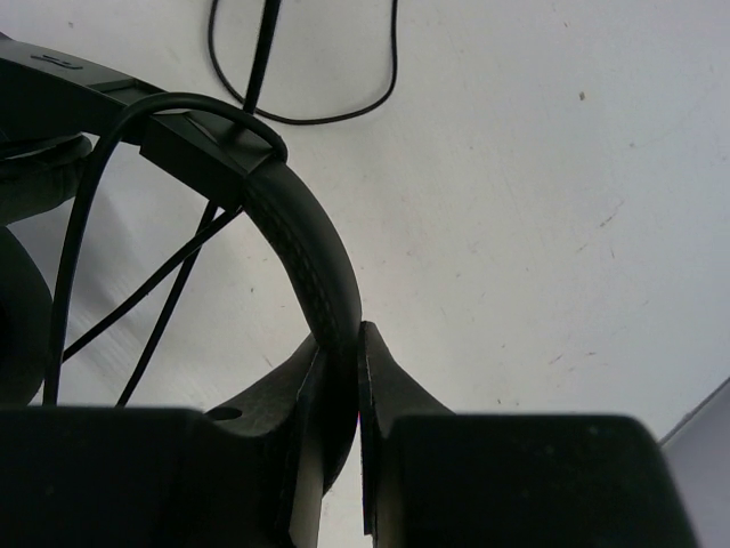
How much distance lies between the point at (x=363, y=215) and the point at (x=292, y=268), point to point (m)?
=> Looks like 0.216 meters.
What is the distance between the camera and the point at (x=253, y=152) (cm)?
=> 10.4 centimeters, roughly.
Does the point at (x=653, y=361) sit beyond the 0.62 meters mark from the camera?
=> No
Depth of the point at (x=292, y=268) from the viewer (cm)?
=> Its depth is about 10.5 centimeters.
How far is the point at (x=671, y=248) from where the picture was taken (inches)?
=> It's roughly 17.4 inches from the lens.
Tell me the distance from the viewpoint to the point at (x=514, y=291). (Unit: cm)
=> Approximately 37.9 centimeters.
